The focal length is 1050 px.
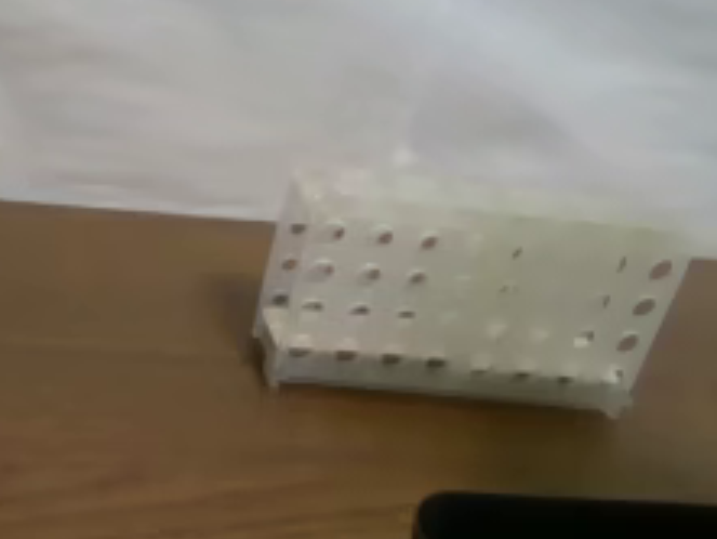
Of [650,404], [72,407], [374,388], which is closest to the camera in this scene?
[72,407]

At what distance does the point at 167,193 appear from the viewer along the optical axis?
0.64 m

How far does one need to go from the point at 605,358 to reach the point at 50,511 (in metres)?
0.29

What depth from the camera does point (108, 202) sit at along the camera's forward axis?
632 millimetres

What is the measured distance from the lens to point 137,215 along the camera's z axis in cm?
62.7

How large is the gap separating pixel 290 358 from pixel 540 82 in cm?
27.9

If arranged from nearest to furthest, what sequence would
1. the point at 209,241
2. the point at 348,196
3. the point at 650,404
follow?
1. the point at 348,196
2. the point at 650,404
3. the point at 209,241

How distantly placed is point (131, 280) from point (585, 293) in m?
0.22

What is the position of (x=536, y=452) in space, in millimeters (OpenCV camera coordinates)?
(77, 84, 505)

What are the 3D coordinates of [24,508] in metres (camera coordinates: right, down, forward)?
(-0.122, 0.088, 0.369)

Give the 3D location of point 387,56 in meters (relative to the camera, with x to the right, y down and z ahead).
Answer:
(0.013, -0.123, 0.646)

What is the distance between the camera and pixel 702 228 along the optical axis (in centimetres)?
78.2

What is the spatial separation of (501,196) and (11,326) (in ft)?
0.78

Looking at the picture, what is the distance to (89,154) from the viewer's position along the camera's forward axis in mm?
613

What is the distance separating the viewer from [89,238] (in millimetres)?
587

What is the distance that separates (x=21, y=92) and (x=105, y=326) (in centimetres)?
16.8

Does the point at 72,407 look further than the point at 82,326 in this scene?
No

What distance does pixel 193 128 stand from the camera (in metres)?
0.63

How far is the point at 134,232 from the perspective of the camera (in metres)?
0.61

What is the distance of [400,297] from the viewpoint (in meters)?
0.50

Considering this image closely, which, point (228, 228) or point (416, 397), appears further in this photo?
point (228, 228)

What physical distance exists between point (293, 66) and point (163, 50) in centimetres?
7.8

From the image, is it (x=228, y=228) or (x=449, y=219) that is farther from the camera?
(x=228, y=228)
